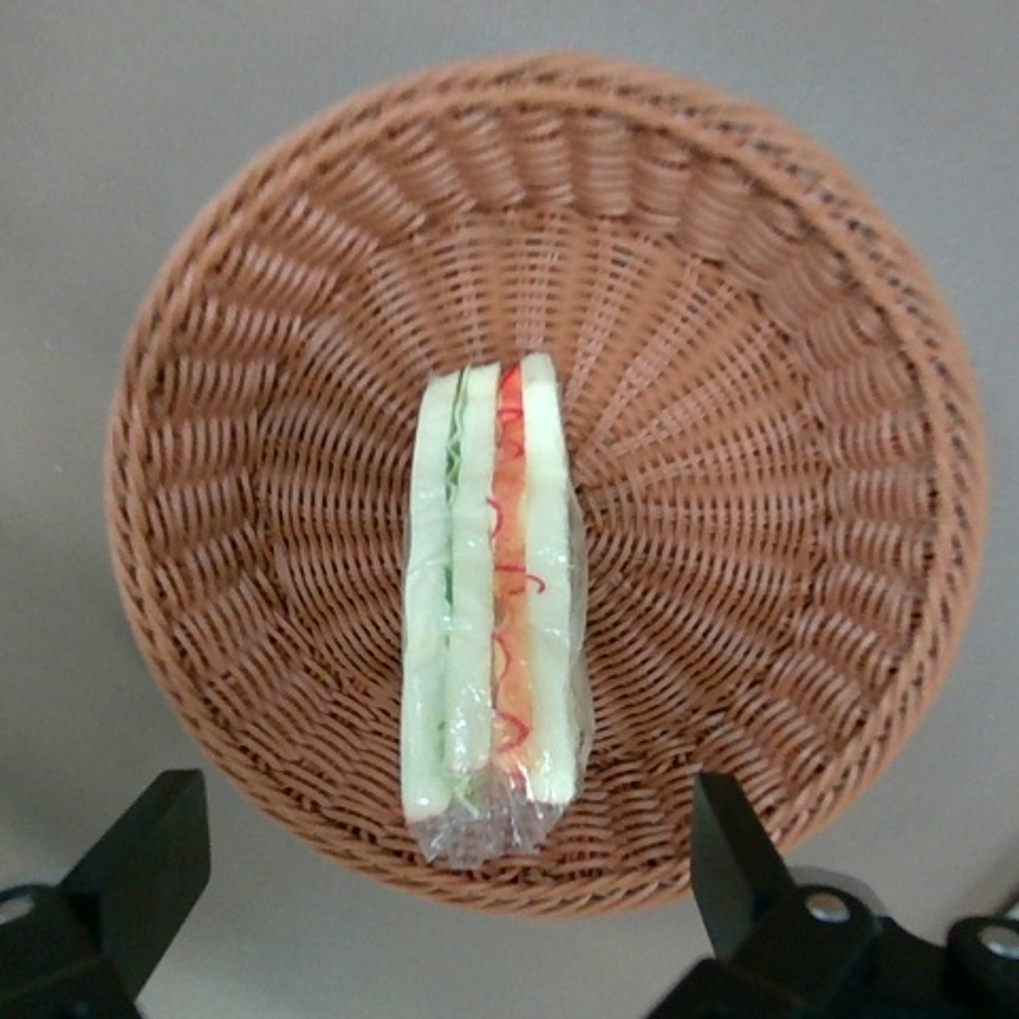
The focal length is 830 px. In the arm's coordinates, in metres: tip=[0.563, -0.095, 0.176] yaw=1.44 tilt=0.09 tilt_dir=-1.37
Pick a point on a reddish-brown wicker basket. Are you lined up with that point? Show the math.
Reddish-brown wicker basket: pixel (746, 330)
Spot straight below the gripper: (492, 666)
Gap right in the picture ≈ 0.082 m
Gap up in the picture ≈ 0.091 m
Picture right, in the arm's axes = (cos(yaw), sin(yaw)) = (cos(1.44), sin(1.44)) = (0.130, 0.991)
Picture up, in the arm's axes = (-sin(yaw), cos(yaw)) = (-0.991, 0.130)
Move = gap right × picture right + gap up × picture up = 0.082 × (0.130, 0.991) + 0.091 × (-0.991, 0.130) = (-0.080, 0.093) m
Goal = tip + move = (0.563, -0.095) + (-0.080, 0.093) = (0.483, -0.002) m
Length of the move = √((-0.080)² + 0.093²) = 0.123 m
Lined up (within 0.02 m)? 0.123 ≥ 0.02, so no
